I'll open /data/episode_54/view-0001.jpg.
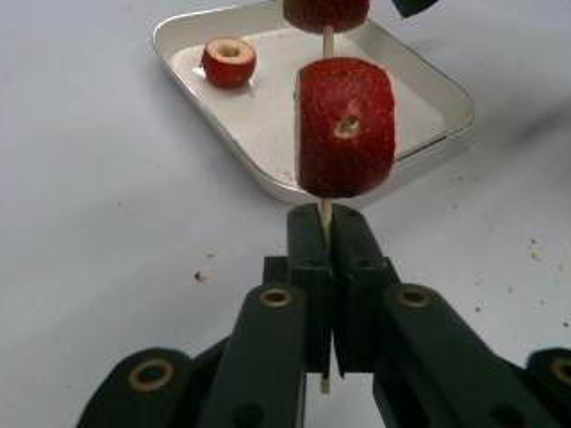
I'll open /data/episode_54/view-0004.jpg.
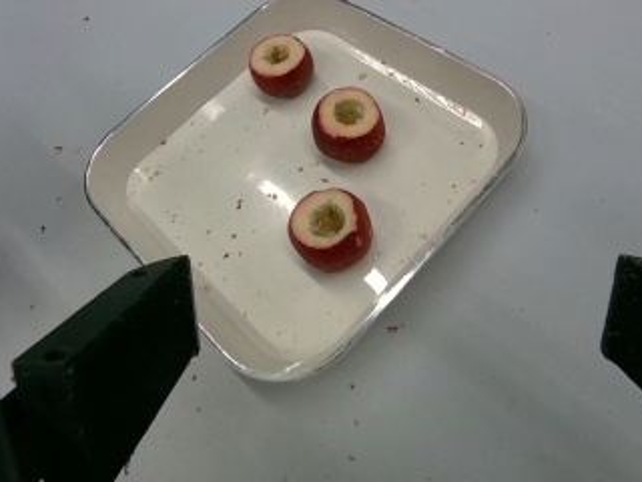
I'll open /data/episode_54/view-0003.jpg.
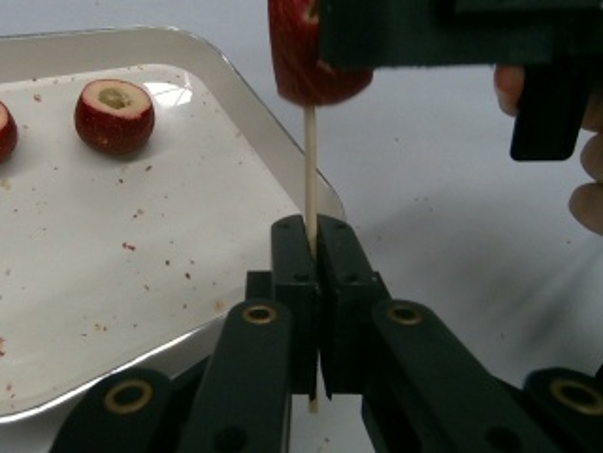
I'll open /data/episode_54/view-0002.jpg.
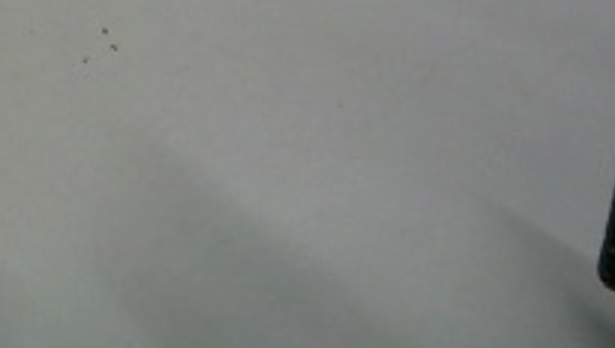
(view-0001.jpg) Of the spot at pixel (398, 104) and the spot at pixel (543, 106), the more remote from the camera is the spot at pixel (543, 106).
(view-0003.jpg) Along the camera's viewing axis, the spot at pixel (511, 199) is 10 inches out.
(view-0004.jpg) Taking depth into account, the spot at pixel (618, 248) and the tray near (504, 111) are 3 inches apart.
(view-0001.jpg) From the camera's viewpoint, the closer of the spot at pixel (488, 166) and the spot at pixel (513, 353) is the spot at pixel (513, 353).
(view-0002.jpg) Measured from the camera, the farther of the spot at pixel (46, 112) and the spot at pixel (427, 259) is the spot at pixel (46, 112).
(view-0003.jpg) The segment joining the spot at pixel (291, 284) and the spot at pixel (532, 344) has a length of 6 inches.
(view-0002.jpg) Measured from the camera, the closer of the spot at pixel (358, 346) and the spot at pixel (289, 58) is the spot at pixel (358, 346).
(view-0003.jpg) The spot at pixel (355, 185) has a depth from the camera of 8 inches.
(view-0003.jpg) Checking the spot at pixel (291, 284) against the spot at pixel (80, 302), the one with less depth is the spot at pixel (291, 284).
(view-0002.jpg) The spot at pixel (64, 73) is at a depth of 6 inches.
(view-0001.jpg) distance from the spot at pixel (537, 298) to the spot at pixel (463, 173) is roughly 3 inches
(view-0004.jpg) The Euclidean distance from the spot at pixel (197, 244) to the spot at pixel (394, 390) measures 4 inches.
